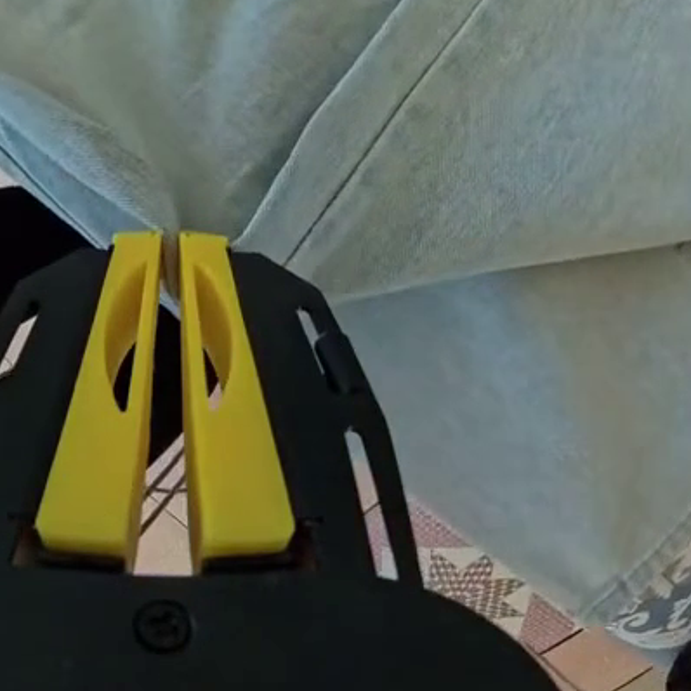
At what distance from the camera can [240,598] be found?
2.12 inches

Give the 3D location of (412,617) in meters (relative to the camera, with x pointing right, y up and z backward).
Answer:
(0.010, -0.033, -0.058)

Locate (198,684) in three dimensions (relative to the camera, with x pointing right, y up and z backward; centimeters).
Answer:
(-1.2, -3.7, -4.5)

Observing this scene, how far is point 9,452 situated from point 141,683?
4.0 cm

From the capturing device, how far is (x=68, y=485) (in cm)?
6.2

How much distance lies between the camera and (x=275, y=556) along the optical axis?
0.224 ft

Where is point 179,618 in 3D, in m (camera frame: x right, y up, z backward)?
(-0.016, -0.032, -0.051)

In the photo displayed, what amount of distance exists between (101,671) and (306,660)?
2.2 cm

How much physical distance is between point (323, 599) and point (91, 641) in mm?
27

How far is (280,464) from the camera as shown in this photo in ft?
0.250

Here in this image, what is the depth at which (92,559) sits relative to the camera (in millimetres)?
59

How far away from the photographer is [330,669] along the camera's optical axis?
0.051 m

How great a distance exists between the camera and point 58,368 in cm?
7.3

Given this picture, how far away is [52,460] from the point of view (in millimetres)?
64

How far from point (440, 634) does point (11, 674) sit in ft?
0.162

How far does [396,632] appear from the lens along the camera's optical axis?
57mm
